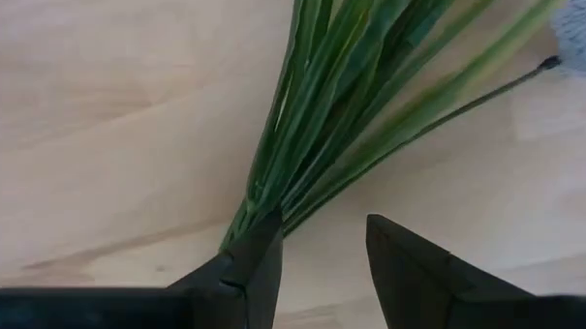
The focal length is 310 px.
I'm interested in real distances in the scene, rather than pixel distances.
line length the spot at pixel [6, 28] to the spot at pixel [136, 211]	7.9cm
larger camera distance the spot at pixel [391, 82] or the spot at pixel [136, 211]	The spot at pixel [136, 211]
the spot at pixel [391, 82] / the spot at pixel [270, 250] distance	6.8cm
less depth (the spot at pixel [436, 35] vs the spot at pixel [270, 250])	The spot at pixel [270, 250]
depth to the spot at pixel [200, 202]	12.5cm
sensor-to-spot at pixel [6, 28] distance	11.4cm
the spot at pixel [100, 91] depth estimate	11.7cm
true distance the spot at pixel [100, 91] to the spot at pixel [200, 202]	5.5cm
